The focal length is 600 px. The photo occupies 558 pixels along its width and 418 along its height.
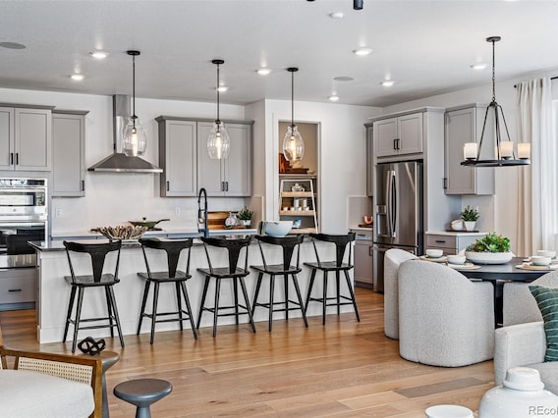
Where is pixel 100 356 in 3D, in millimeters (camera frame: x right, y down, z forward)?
(-849, 704, 2874)

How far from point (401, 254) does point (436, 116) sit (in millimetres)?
2710

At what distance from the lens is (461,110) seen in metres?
7.36

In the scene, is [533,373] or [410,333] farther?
[410,333]

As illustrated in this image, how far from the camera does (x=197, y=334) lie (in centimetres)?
554

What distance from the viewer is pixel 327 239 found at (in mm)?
6060

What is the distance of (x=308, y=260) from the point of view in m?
6.49

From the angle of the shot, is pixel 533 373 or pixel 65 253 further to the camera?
pixel 65 253

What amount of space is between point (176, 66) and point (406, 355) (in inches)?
146

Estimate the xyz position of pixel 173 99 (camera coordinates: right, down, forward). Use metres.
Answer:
(-1.47, -1.52, 8.39)

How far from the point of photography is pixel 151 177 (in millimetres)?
8346

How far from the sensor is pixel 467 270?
14.7 ft

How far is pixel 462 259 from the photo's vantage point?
477 cm

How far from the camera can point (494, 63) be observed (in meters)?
6.25

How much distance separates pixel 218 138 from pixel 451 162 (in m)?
3.18

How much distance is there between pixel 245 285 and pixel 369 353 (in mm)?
1645

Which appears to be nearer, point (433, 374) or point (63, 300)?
point (433, 374)

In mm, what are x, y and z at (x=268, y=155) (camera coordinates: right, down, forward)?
(-143, -741, 8359)

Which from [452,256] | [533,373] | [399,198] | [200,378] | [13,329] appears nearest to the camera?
[533,373]

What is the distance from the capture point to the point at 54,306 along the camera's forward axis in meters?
5.28

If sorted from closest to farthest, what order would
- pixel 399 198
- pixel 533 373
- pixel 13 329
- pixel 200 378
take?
pixel 533 373, pixel 200 378, pixel 13 329, pixel 399 198

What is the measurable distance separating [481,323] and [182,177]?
15.9 feet

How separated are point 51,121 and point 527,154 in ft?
17.7
